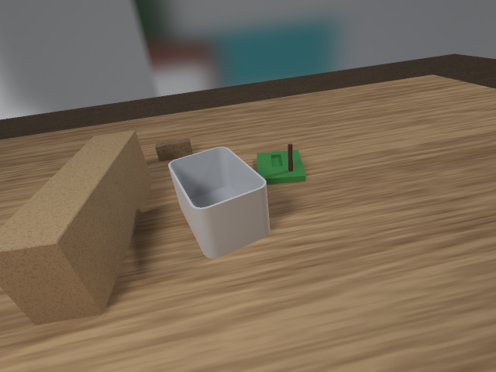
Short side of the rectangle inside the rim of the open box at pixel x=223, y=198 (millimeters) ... 65
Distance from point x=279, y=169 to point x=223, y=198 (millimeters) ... 84
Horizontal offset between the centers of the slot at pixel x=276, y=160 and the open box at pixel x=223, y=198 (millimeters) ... 124
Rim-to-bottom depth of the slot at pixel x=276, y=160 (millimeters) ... 4
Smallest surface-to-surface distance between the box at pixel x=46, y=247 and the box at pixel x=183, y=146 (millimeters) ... 63
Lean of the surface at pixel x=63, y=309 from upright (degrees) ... 0
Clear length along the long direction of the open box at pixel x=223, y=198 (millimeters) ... 102
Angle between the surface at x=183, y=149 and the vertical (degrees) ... 0
